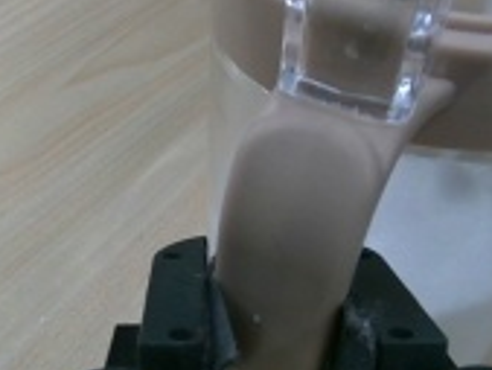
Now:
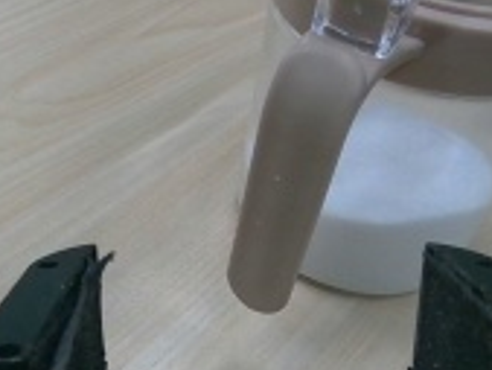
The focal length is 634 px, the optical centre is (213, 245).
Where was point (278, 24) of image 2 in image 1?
[228, 72]
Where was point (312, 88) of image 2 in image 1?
[296, 188]
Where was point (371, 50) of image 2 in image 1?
[380, 113]
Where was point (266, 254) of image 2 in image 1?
out of view
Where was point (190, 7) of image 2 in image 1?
[125, 40]
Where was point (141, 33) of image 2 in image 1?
[69, 80]
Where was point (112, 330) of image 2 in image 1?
out of view
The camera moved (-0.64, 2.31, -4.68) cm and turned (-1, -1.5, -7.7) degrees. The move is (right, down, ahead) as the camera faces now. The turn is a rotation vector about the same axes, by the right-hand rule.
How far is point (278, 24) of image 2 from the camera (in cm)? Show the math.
Match in image 1: (228, 72)
Lens distortion: small
With the camera's turn undone = (228, 72) rotated by (1, 1.5, 7.7) degrees = (269, 65)
Shift in y = 65 - 24 = 41 px
Pixels from centre = 65 - 245 = -180 px
Depth = (focal length * move down - pixels from centre * move ahead) / shift = (634 * 2.31 - (-180) * (-4.68)) / 41 = (1464.54 - 842.4) / 41 = 622.14 / 41 = 15.2 cm
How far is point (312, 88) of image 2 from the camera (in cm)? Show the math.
Match in image 1: (296, 188)
Lens distortion: small
With the camera's turn undone = (296, 188) rotated by (1, 1.5, 7.7) degrees = (321, 189)
Shift in y = 189 - 88 = 101 px
Pixels from centre = 189 - 245 = -56 px
Depth = (focal length * move down - pixels from centre * move ahead) / shift = (634 * 2.31 - (-56) * (-4.68)) / 101 = (1464.54 - 262.08) / 101 = 1202.46 / 101 = 11.9 cm
